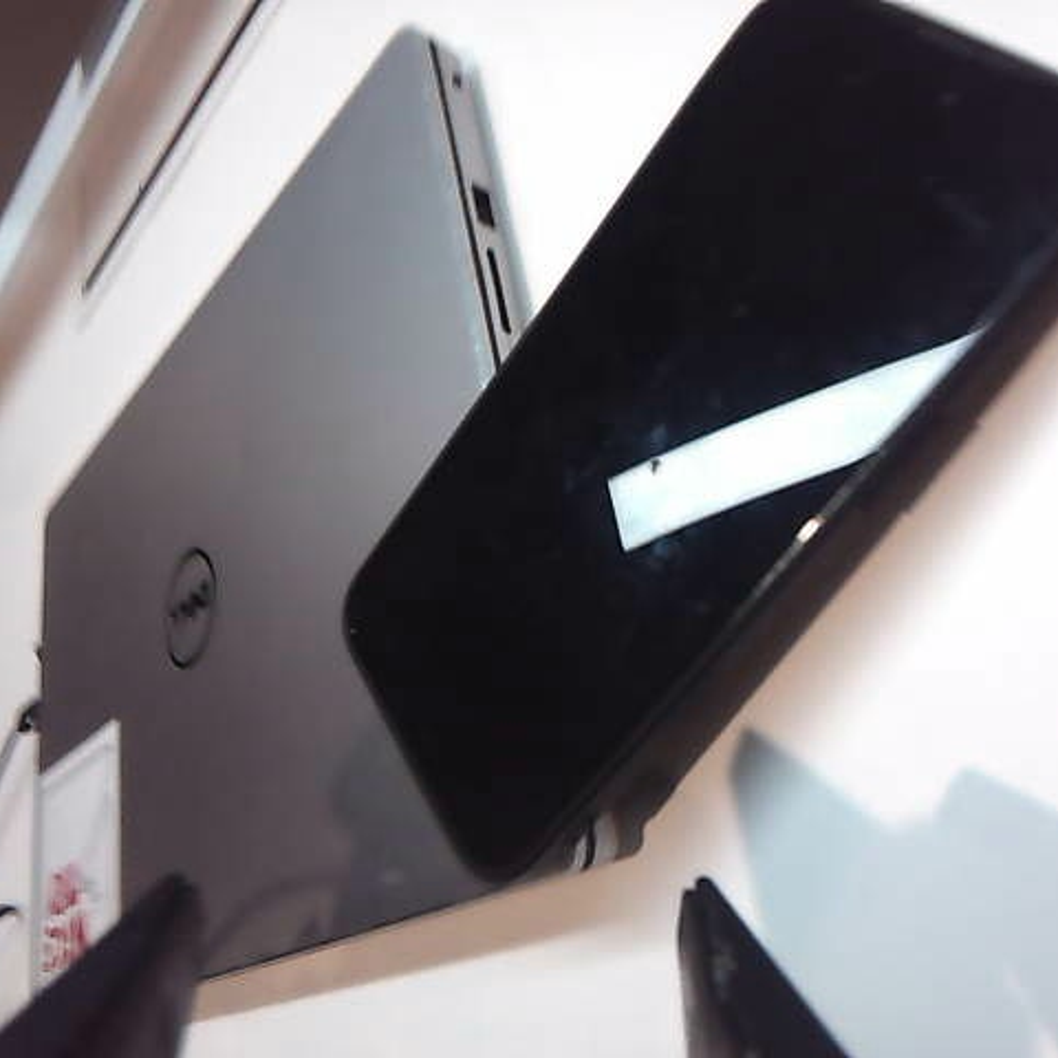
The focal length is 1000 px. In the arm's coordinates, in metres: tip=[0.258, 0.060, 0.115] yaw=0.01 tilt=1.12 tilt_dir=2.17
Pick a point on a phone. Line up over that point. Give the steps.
Phone: pixel (871, 203)
Where the gripper would land: (932, 894)
Gap right in the picture ≈ 0.012 m, after correcting for the viewing angle (in raw pixels, the point is left of the landing spot)
Gap up in the picture ≈ 0.105 m
Picture right, in the arm's axes = (cos(yaw), sin(yaw)) = (cos(0.01), sin(0.01)) = (1.000, 0.010)
Picture up, in the arm's axes = (-sin(yaw), cos(yaw)) = (-0.010, 1.000)
Move = gap right × picture right + gap up × picture up = 0.012 × (1.000, 0.010) + 0.105 × (-0.010, 1.000) = (0.011, 0.105) m
Goal = tip + move = (0.258, 0.060) + (0.011, 0.105) = (0.269, 0.165) m
Distance to move = √(0.011² + 0.105²) = 0.106 m
Lined up to begin with (within 0.02 m)? 0.106 ≥ 0.02, so no
